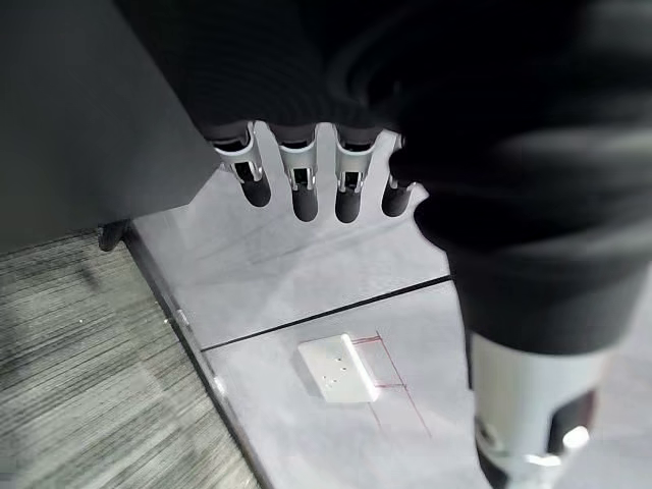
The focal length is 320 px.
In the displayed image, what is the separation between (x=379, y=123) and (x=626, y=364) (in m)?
0.337

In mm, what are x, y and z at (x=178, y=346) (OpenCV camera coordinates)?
(-296, 160, 621)

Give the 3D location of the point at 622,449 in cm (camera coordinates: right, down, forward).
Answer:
(27.1, 17.2, 29.2)

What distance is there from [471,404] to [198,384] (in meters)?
0.518

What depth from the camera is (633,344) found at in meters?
0.267

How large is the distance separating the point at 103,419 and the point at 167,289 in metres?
0.222

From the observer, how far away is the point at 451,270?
77mm

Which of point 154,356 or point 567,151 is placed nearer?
point 567,151

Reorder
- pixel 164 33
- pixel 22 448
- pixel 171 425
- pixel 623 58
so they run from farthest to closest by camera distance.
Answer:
1. pixel 171 425
2. pixel 22 448
3. pixel 164 33
4. pixel 623 58

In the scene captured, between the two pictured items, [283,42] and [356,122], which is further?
[356,122]

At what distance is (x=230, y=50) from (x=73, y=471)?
63.1cm

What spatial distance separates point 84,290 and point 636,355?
0.732 metres

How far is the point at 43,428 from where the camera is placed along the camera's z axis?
45.2 centimetres

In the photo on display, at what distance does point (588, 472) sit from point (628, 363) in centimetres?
12.8

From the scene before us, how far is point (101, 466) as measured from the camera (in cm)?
48.6

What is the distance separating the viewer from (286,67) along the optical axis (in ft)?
0.219

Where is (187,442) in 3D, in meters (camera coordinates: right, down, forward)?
(-0.261, 0.325, 0.585)

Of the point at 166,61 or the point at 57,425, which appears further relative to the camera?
the point at 57,425

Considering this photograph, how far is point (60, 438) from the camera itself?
46.2 centimetres

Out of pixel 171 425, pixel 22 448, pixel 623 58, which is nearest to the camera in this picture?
pixel 623 58

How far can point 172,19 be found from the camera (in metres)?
0.061

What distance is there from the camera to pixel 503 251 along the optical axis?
60 millimetres

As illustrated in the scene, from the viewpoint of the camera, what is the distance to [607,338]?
0.066 m
